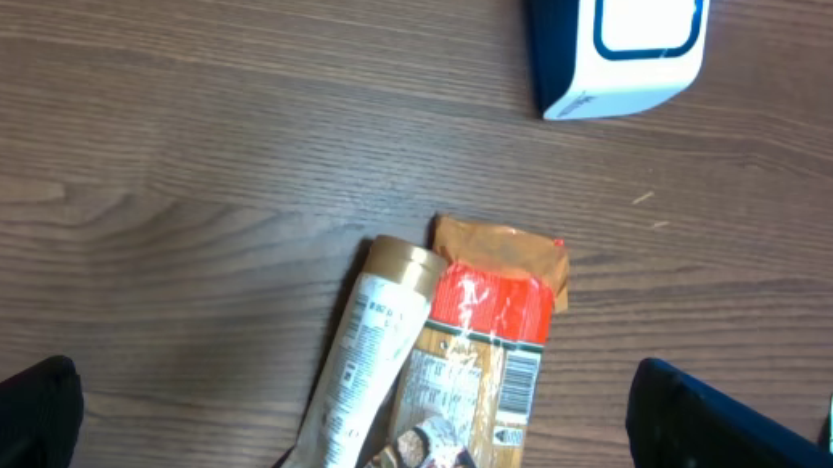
Is the gripper going to be short of the packet @ x=468, y=378 even after moving 400 millimeters in the direction it points? True or false? Answer: false
So is the packet @ x=468, y=378 left of the fingers, or right of them? Answer: right
